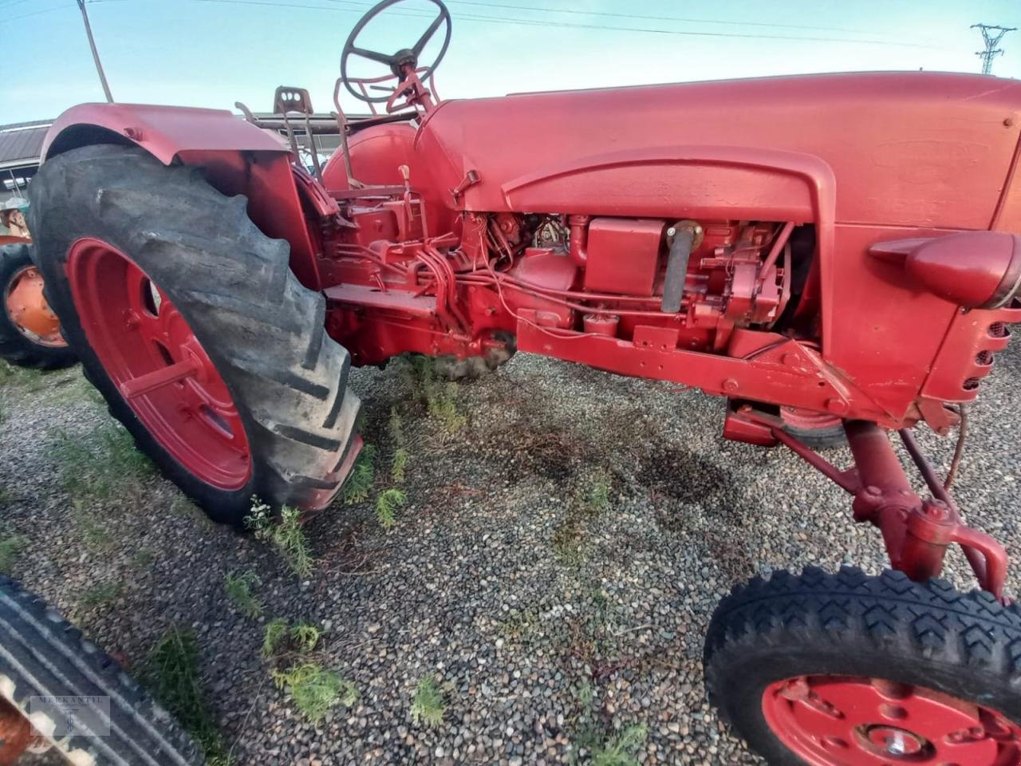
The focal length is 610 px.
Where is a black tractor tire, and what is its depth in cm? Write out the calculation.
Position in the image: (215, 310)
Edge pixels: (80, 148), (338, 488)
Size in pixels = √((338 - 80)² + (488 - 148)²) = 427 px
Actual size ≈ 126.3 cm
Depth = focal length · actual size / size in pixels = 610 · 126.3 / 427 = 180.4 cm
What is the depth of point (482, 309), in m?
2.227
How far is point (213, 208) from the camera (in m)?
1.801
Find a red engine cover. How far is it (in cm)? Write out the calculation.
Position in the image: (623, 255)
Edge pixels: (597, 291), (648, 219)
Size in pixels = √((648 - 597)² + (291 - 219)²) = 88 px
Actual size ≈ 26.5 cm
Depth = focal length · actual size / size in pixels = 610 · 26.5 / 88 = 183.7 cm
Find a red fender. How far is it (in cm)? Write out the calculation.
Position in the image: (208, 152)
Edge pixels: (73, 106), (314, 241)
Size in pixels = √((314 - 73)² + (241 - 106)²) = 276 px
Actual size ≈ 91.0 cm
Depth = focal length · actual size / size in pixels = 610 · 91.0 / 276 = 201.1 cm
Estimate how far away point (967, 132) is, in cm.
139.7
